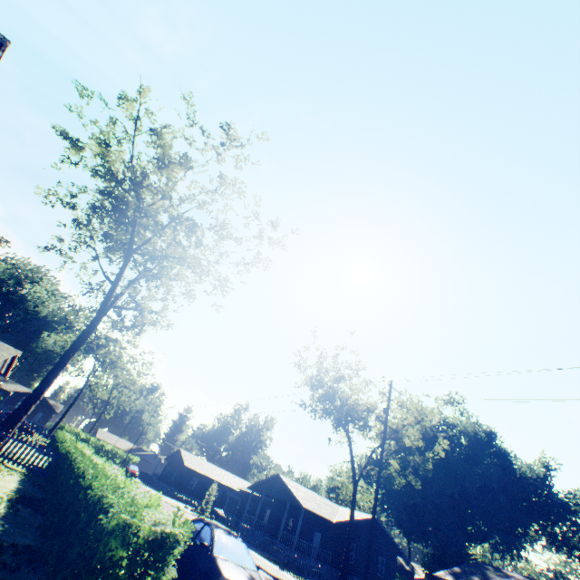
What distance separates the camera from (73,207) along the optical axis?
21125 mm

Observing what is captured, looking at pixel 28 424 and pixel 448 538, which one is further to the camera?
pixel 448 538

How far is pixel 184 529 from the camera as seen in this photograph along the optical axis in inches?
177

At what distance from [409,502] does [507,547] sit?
1990cm

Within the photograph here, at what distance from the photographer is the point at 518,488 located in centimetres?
4041

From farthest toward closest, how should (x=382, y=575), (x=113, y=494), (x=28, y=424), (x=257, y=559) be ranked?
(x=28, y=424)
(x=382, y=575)
(x=257, y=559)
(x=113, y=494)

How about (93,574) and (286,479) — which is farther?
(286,479)

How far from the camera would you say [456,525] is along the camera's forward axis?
40.2m

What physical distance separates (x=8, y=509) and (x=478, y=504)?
5272 cm

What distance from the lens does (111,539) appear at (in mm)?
4059

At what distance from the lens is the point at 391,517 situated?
4278cm

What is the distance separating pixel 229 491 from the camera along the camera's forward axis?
1892 inches

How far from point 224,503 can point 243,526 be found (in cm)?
2058

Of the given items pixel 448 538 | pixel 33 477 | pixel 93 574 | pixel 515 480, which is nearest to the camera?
pixel 93 574

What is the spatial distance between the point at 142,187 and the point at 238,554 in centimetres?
1920

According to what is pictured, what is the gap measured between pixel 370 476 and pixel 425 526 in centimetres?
957

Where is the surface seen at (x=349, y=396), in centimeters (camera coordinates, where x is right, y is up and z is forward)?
(576, -1033, 2814)

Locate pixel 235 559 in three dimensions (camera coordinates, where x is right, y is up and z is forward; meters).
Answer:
(-1.58, -7.76, 8.34)

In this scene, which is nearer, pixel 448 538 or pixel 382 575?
pixel 382 575

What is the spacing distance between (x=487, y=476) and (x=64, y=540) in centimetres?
5835

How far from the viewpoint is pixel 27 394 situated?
68.7 metres

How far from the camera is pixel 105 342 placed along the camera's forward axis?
184 feet

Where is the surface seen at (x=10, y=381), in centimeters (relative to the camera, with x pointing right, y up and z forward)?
(-7164, -2334, 7431)
